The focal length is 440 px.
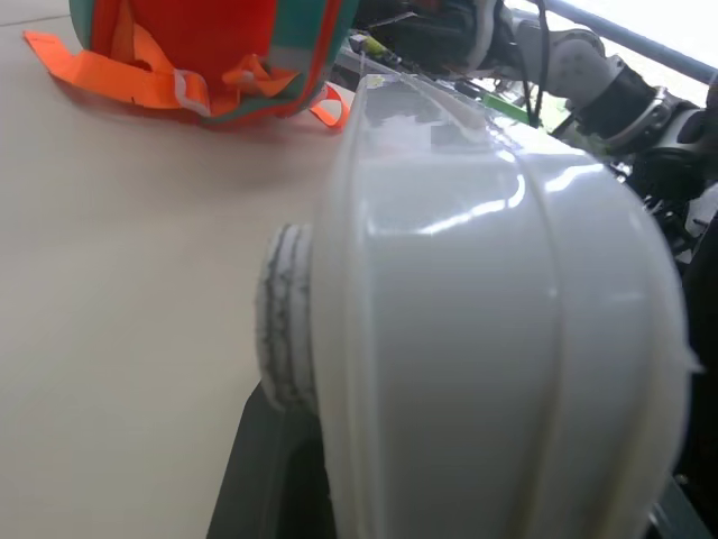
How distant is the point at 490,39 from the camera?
12.66 inches

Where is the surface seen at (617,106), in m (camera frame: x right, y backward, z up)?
(0.213, -0.360, 0.137)

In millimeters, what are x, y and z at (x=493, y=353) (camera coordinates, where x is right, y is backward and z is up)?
(16, -53, -10)

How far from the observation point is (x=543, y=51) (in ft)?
1.11

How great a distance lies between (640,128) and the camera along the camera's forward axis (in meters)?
0.36

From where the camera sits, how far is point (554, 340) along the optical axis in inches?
2.13

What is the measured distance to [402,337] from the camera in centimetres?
5.2

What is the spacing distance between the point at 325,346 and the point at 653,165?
1.291 feet

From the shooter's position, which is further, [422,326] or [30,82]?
[30,82]

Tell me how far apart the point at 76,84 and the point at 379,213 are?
0.985 ft

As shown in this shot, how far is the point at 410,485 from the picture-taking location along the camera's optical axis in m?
0.05

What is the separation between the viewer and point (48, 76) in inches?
10.74

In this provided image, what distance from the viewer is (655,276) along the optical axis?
0.188 ft

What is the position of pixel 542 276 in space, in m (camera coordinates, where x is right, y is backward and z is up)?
(0.023, -0.056, -0.001)

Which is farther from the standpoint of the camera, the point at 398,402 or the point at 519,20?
the point at 519,20

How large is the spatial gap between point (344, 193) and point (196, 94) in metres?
0.28

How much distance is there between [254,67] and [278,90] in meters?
0.02

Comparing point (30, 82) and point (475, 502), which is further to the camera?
point (30, 82)

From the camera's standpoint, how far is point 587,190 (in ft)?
0.21

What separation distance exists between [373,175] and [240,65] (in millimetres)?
270

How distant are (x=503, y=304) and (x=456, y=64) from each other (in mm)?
317
